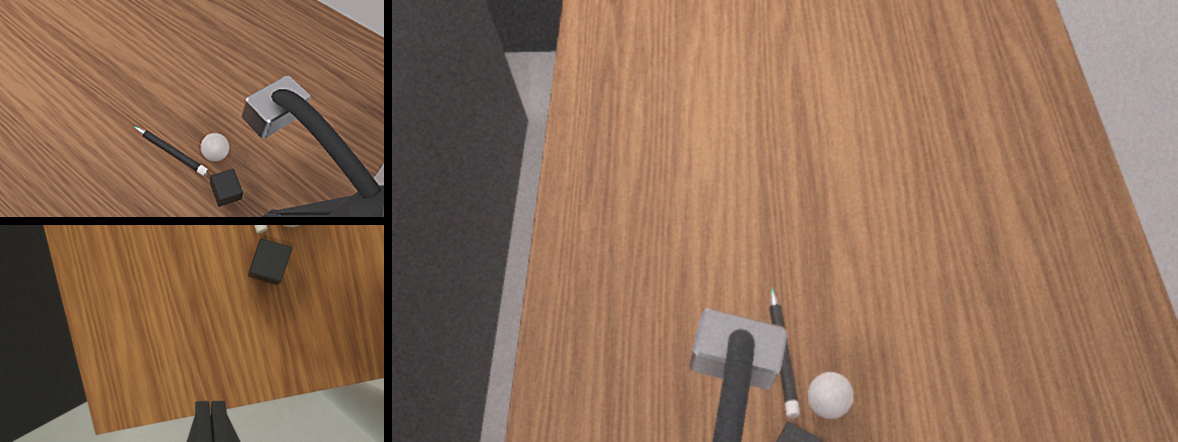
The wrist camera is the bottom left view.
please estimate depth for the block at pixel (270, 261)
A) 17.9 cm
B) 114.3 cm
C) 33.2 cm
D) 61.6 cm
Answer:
C) 33.2 cm
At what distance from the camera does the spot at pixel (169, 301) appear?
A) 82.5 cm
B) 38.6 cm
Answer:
B) 38.6 cm
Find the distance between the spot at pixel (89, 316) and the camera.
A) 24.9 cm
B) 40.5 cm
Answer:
B) 40.5 cm
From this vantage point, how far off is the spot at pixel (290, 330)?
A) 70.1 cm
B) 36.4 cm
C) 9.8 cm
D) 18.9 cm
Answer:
B) 36.4 cm
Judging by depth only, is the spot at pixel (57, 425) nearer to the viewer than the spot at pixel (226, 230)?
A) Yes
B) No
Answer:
B) No
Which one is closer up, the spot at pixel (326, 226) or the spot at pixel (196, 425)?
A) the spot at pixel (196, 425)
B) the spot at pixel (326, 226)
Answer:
A) the spot at pixel (196, 425)
